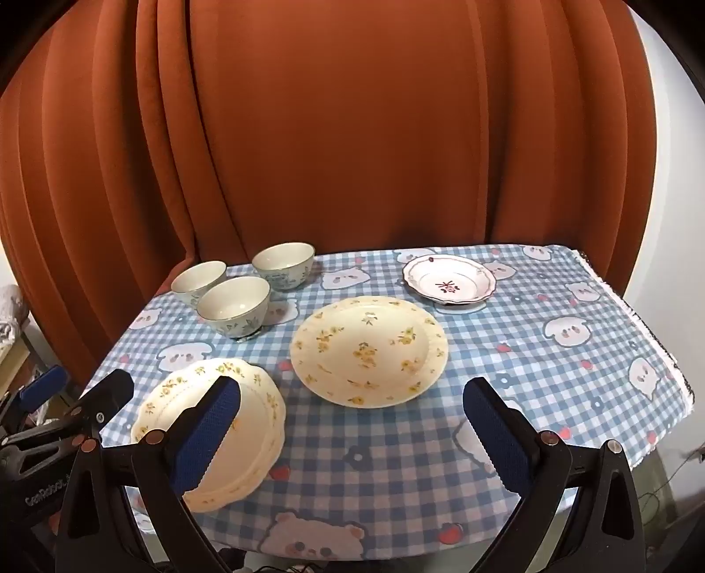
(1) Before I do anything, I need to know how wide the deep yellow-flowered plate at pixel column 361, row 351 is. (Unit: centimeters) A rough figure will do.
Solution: About 20 cm.
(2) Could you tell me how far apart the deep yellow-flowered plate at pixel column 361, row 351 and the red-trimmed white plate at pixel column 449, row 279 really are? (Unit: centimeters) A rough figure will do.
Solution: About 25 cm.
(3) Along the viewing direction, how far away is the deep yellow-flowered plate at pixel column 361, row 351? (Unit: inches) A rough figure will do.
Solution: About 15 in.
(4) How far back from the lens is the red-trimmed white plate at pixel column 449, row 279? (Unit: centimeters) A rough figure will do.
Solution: About 51 cm.
